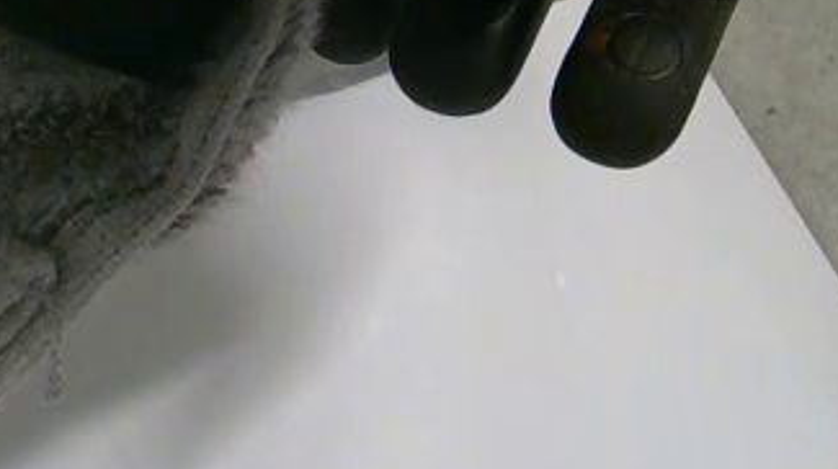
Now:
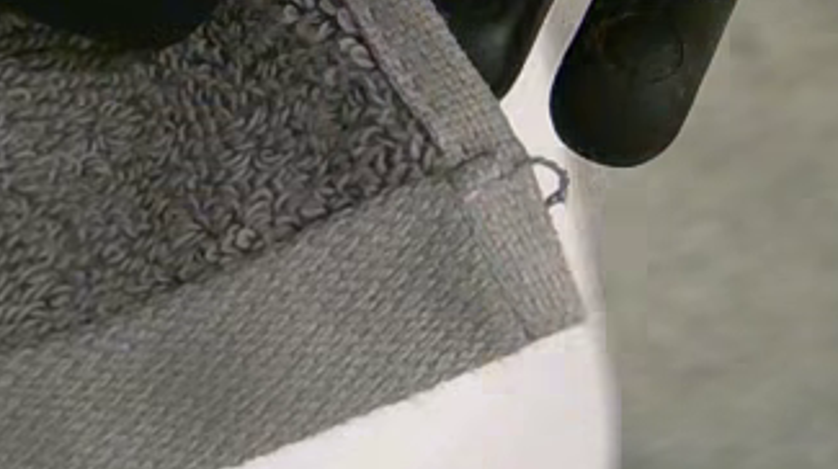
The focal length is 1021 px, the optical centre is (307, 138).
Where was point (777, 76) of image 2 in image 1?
out of view
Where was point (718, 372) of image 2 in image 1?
out of view
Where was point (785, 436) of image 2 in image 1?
out of view
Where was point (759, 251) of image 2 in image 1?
out of view
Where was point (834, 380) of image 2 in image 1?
out of view
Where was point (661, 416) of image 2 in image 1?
out of view
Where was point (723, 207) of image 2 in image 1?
out of view
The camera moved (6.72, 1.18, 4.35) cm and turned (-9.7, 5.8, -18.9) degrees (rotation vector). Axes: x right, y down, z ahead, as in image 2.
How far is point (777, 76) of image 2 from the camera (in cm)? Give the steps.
Match in image 1: out of view, so can't triangulate
Depth ≈ 55.2 cm
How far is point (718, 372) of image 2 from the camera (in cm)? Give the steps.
Match in image 1: out of view, so can't triangulate
Depth ≈ 60.2 cm
